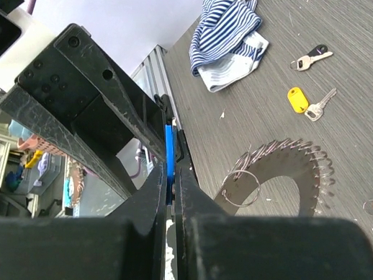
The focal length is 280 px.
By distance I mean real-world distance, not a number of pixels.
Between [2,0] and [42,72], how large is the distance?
0.050 m

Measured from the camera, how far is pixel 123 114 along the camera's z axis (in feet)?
0.642

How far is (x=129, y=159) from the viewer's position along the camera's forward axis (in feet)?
2.429

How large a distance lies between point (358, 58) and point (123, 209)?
0.418 metres

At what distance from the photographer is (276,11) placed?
1.725 ft

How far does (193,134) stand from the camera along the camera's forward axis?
589 mm

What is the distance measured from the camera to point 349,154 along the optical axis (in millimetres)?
359

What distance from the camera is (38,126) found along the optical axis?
194 millimetres

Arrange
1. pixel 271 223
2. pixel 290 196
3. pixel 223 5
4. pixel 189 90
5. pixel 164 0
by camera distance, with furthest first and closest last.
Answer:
pixel 164 0, pixel 189 90, pixel 223 5, pixel 290 196, pixel 271 223

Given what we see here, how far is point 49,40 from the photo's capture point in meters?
0.205

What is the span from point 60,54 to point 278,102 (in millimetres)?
354

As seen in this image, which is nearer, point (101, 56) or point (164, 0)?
point (101, 56)

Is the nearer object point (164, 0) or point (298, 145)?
point (298, 145)

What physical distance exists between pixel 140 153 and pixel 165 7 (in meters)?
0.399

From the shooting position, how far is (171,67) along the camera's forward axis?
74.0 centimetres

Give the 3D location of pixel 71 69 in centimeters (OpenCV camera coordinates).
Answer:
(-8.6, -5.3, 20.8)

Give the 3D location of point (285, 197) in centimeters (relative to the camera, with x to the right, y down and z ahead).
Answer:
(13.9, 8.0, 40.3)
